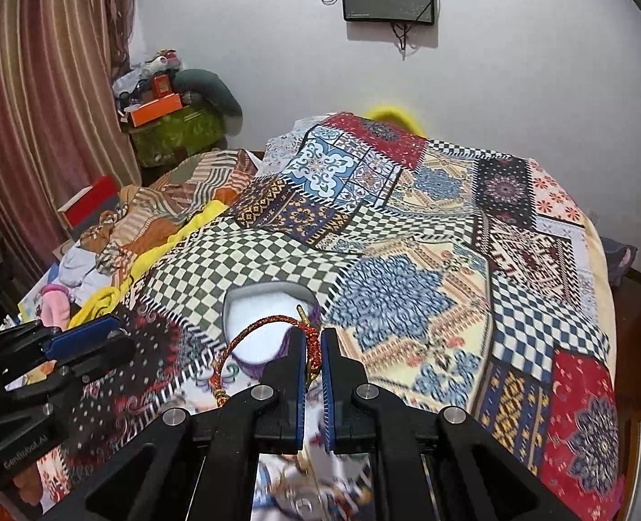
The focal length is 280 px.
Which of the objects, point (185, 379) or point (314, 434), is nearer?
point (314, 434)

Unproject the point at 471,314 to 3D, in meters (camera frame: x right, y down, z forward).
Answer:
(0.146, 0.050, 0.238)

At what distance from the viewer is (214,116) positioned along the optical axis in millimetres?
1467

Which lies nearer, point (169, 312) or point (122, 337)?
point (122, 337)

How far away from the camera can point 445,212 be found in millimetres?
470

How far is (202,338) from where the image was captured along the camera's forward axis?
0.929 ft

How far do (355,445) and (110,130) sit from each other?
6.324ft

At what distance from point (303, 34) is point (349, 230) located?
123.5 cm

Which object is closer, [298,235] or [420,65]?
[298,235]

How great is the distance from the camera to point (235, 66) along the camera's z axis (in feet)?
4.220

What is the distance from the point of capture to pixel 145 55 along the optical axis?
1.257 meters

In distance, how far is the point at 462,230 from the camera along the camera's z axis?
0.369m

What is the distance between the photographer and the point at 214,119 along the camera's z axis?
4.812ft

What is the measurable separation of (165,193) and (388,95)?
1.074m

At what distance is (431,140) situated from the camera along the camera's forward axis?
68.6 cm

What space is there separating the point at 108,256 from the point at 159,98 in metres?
0.990

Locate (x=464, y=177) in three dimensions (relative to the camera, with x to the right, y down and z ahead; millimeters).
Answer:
(343, -199, 586)
